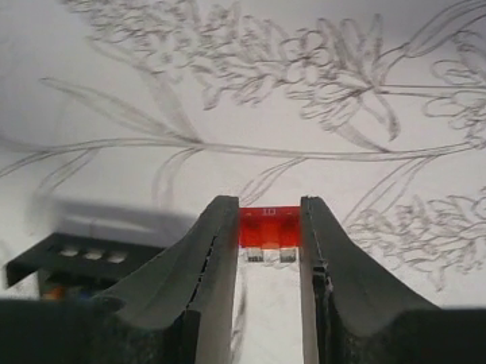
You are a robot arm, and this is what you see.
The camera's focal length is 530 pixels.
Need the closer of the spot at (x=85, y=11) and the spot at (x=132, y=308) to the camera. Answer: The spot at (x=85, y=11) and the spot at (x=132, y=308) differ in depth, and the closer of them is the spot at (x=132, y=308).
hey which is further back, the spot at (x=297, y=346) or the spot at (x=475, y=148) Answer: Comparing the spot at (x=475, y=148) and the spot at (x=297, y=346), the more distant object is the spot at (x=297, y=346).
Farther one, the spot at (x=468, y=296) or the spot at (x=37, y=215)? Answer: Between the spot at (x=468, y=296) and the spot at (x=37, y=215), the object deeper in the scene is the spot at (x=37, y=215).
